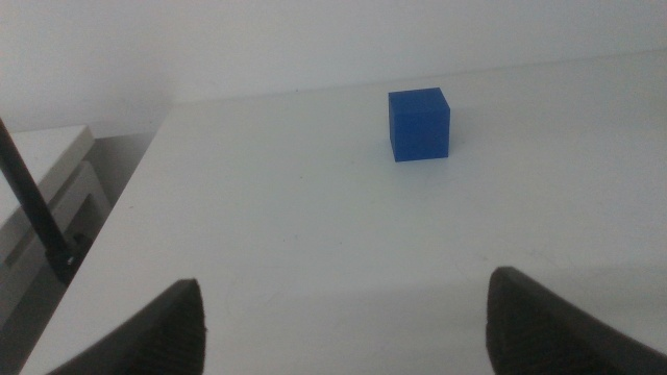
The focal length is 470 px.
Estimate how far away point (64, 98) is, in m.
0.63
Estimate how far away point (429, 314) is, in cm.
29.5
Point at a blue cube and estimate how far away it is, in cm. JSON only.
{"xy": [418, 105], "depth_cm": 42.7}
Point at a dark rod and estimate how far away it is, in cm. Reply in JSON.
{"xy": [15, 171], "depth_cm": 44.0}
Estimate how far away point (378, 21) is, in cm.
57.9
